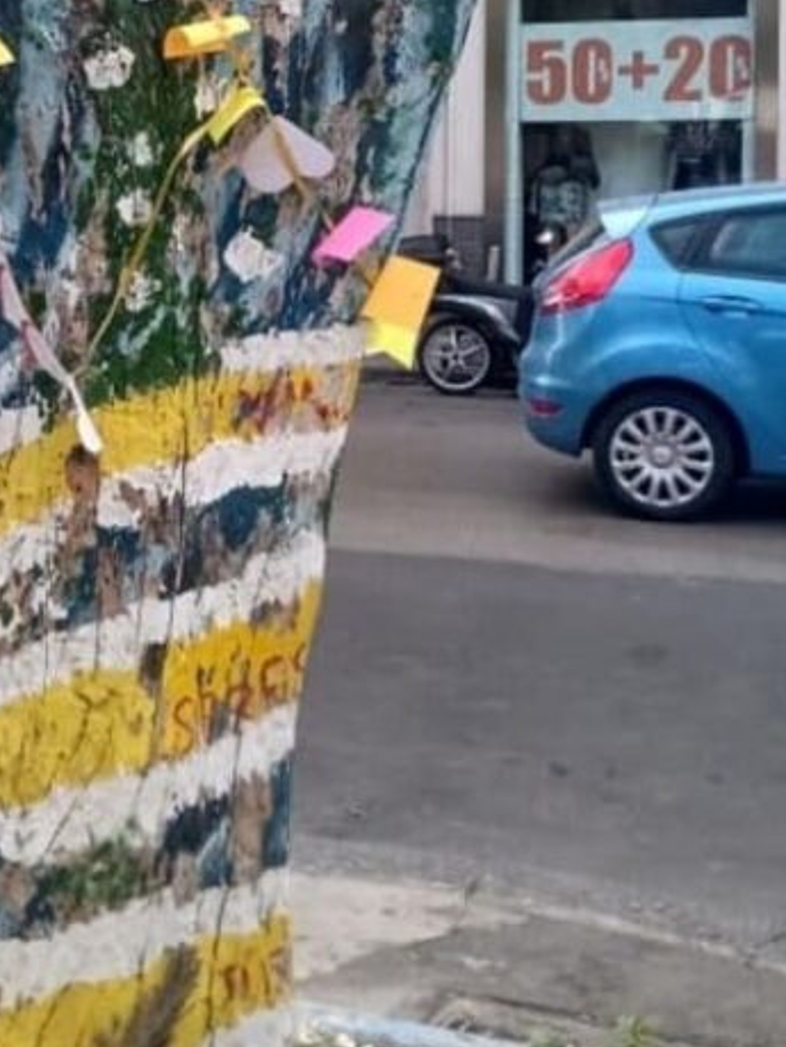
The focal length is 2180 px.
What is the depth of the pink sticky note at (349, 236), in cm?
264.6
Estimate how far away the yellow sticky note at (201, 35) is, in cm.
254.3
